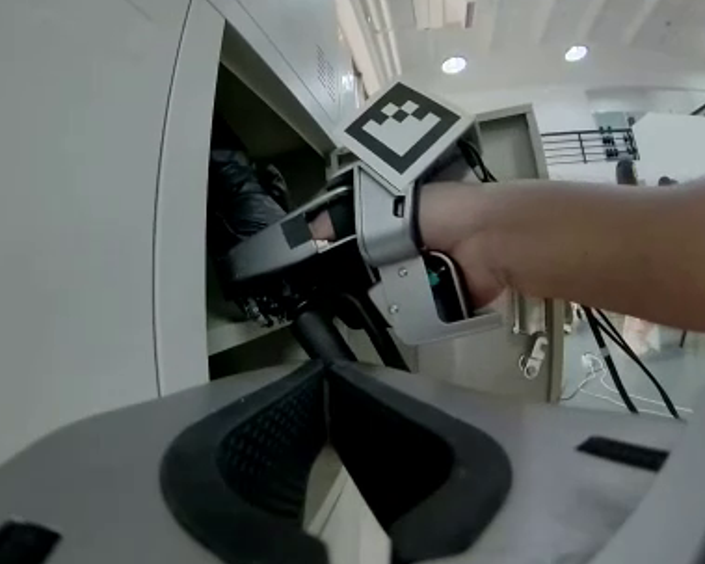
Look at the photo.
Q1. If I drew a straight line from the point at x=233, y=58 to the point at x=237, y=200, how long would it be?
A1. Roughly 112 millimetres

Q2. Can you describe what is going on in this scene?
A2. Someone's arm, with a second handheld device that carries a square marker, reaches toward an open grey locker or cabinet. Something dark is inside the compartment. Behind it is a bright room with ceiling lights, a railing and some cables.

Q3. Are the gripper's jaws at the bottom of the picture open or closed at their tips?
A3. Closed, or nearly so

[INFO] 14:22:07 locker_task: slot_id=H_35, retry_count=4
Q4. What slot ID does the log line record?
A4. The log line records slot ID H_35.

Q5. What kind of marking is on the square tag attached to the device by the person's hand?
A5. A black and white blocky pattern

